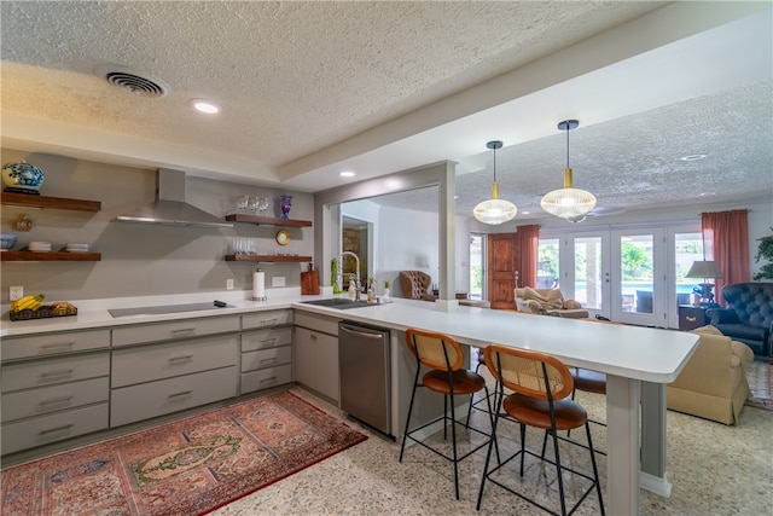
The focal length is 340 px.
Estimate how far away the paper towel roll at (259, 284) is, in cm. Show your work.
Edges: (258, 268), (258, 300)
True size ≈ 34.1 cm
Size in pixels = 300 - 268 = 32 px
Depth = focal length × true size / size in pixels = 340 × 34.1 / 32 = 362.3 cm
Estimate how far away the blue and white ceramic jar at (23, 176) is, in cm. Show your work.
Edges: (1, 176), (44, 176)
True size ≈ 31.0 cm
Size in pixels = 44 - 1 = 43 px
Depth = focal length × true size / size in pixels = 340 × 31.0 / 43 = 245.1 cm
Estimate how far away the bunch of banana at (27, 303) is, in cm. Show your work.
Edges: (11, 304), (43, 301)
True size ≈ 23.3 cm
Size in pixels = √((43 - 11)² + (304 - 301)²) = 32 px
Depth = focal length × true size / size in pixels = 340 × 23.3 / 32 = 247.6 cm
